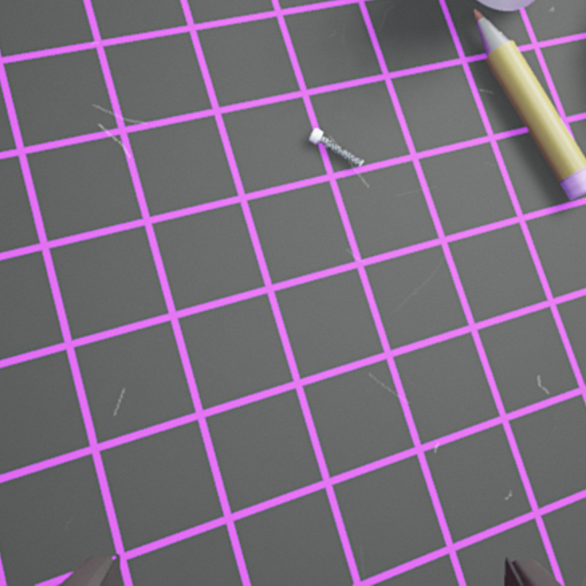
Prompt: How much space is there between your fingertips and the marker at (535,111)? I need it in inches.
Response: Roughly 9.4 inches

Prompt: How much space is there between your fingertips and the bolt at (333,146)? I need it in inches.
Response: Roughly 7.6 inches

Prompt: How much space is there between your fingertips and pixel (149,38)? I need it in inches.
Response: Roughly 9.4 inches

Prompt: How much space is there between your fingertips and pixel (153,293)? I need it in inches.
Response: Roughly 6.0 inches

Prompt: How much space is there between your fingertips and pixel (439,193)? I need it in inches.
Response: Roughly 7.8 inches

